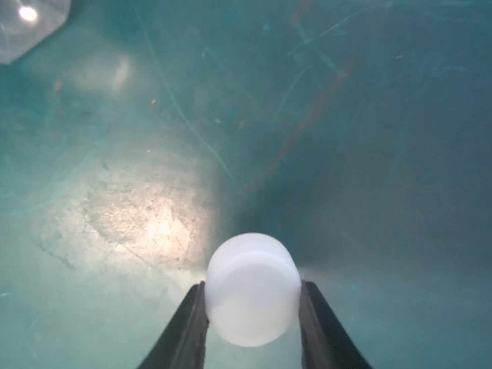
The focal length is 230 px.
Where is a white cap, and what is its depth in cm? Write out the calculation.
Pixel: (252, 286)
Endpoints: (205, 284), (299, 296)
Span in pixels = sqrt((299 - 205)^2 + (296 - 284)^2) = 95 px
Real span ≈ 3.7 cm
Depth = focal length * real span / span in pixels = 230 * 3.7 / 95 = 9.0 cm
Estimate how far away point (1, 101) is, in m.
0.118
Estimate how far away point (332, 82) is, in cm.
12.3
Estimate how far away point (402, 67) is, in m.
0.124
